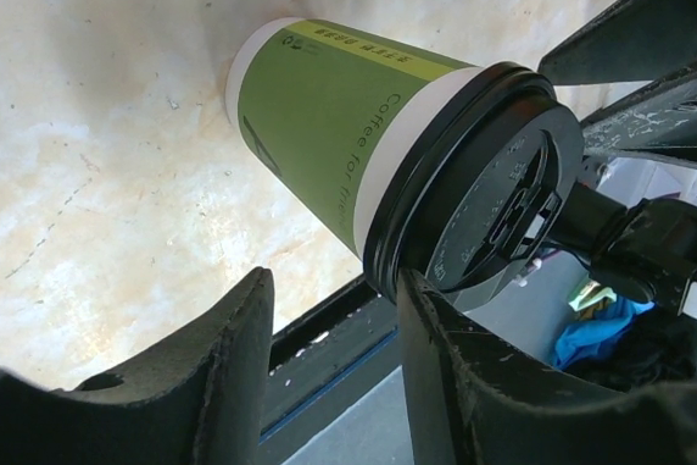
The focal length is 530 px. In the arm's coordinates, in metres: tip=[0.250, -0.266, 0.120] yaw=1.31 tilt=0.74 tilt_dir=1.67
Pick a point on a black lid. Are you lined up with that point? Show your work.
Black lid: at (478, 191)
Where the gripper would land if lowered vertically: (165, 139)
Gap right in the picture ≈ 0.037 m
Gap up in the picture ≈ 0.023 m (measured parallel to the ground, though from here the point appears below the landing spot)
Picture right, in the arm's axes = (cos(yaw), sin(yaw)) = (cos(1.31), sin(1.31)) = (0.258, 0.966)
Picture up, in the arm's axes = (-sin(yaw), cos(yaw)) = (-0.966, 0.258)
Move = gap right × picture right + gap up × picture up = 0.037 × (0.258, 0.966) + 0.023 × (-0.966, 0.258) = (-0.013, 0.042) m
New position = tip + move = (0.250, -0.266) + (-0.013, 0.042) = (0.237, -0.224) m
Distance to move = √((-0.013)² + 0.042²) = 0.044 m
Lined up (within 0.02 m)? 0.044 ≥ 0.02, so no
